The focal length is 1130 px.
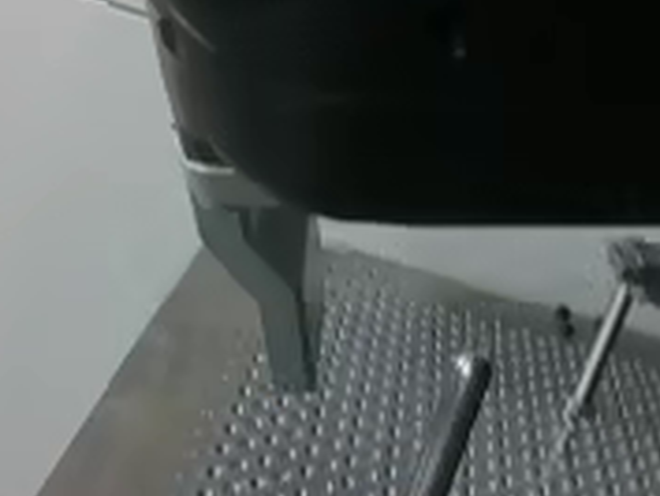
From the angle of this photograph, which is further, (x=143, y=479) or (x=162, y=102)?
(x=162, y=102)

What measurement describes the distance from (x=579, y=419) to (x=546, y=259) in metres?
0.629

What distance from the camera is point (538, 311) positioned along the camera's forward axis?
2.588 ft

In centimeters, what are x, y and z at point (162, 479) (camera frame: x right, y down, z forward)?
(-7.2, 10.0, 49.2)

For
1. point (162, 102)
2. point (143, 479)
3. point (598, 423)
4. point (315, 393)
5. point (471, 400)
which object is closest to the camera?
point (471, 400)

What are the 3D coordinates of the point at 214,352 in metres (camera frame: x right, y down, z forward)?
(-0.062, 0.056, 0.614)

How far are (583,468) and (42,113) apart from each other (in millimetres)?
862

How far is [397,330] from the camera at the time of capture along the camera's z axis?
2.298ft

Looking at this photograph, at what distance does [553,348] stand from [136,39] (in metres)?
0.680

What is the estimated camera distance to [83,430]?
51.2cm

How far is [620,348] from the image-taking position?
76.5 cm

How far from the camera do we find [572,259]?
4.122 feet

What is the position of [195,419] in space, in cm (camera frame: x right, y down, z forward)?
(-6.4, 8.2, 54.4)

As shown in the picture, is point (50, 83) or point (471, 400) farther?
point (50, 83)

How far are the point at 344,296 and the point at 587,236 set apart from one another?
1.932ft

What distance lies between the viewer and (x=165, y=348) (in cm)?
60.3

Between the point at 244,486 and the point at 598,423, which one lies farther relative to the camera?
the point at 598,423

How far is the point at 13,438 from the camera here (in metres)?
1.451

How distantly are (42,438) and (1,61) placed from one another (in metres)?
0.472

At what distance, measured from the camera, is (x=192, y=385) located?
573mm

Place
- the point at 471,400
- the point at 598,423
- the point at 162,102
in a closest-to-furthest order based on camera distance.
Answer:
the point at 471,400 < the point at 598,423 < the point at 162,102

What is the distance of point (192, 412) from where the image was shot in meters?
0.550

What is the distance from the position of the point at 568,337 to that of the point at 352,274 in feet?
0.505
